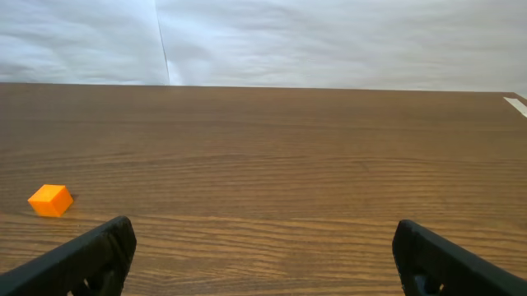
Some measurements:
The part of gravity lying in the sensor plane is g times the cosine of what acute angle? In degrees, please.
36
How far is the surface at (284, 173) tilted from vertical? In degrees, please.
90
